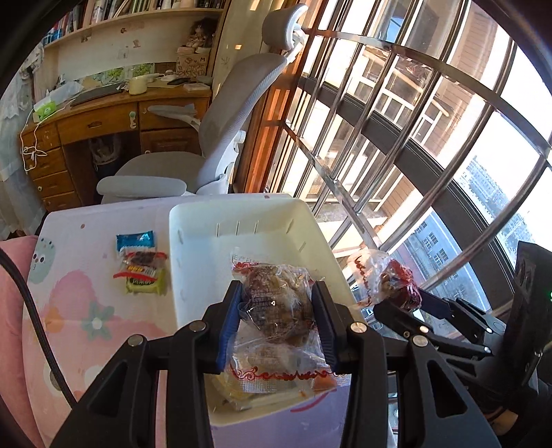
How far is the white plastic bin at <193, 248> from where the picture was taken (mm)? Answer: 365
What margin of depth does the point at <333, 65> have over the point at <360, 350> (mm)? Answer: 391
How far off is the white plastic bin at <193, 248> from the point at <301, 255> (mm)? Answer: 205
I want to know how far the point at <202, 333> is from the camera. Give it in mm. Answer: 73
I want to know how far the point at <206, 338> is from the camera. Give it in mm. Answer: 73
